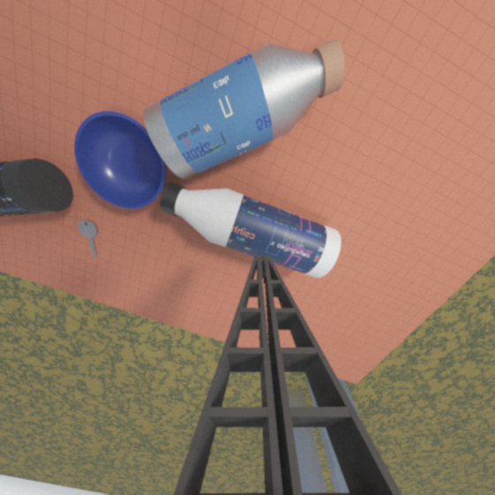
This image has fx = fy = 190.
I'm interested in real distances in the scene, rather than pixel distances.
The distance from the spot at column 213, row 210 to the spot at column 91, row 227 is 167 millimeters.
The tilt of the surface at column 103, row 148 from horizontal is 44 deg.
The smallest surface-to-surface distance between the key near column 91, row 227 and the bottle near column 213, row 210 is 103 millimeters.
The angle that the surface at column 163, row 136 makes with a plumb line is 89 deg.
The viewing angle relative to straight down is 24 deg.
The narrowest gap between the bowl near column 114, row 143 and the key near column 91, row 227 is 55 millimeters.
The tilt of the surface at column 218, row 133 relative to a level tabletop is 24 deg.
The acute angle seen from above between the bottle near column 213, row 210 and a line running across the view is 20 deg.
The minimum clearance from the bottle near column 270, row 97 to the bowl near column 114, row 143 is 9 millimeters.
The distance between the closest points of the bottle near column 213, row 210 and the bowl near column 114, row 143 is 5 millimeters.
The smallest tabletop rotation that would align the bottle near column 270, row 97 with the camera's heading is 66 deg.
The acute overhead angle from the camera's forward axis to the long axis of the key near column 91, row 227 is 3 deg.
